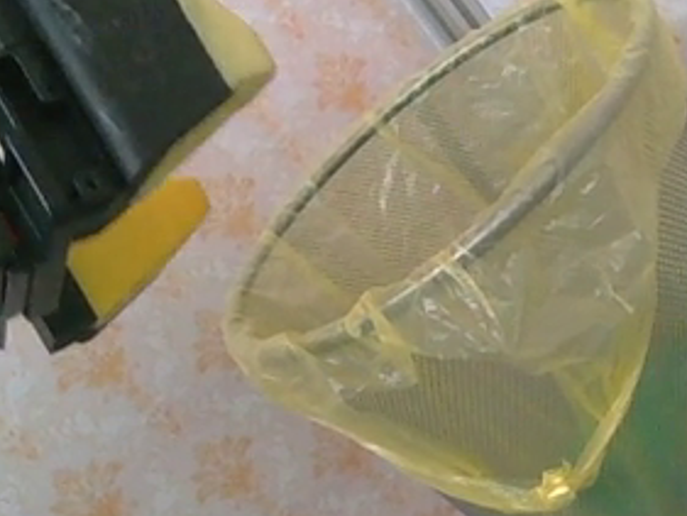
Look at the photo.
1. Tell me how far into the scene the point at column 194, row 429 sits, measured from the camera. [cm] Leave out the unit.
70.0
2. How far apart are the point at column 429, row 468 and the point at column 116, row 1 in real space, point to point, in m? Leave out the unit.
0.258
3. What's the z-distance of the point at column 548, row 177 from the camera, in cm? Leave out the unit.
36.0
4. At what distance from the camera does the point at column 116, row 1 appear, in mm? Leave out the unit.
259
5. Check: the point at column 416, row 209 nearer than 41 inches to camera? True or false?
true
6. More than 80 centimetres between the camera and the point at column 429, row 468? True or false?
false
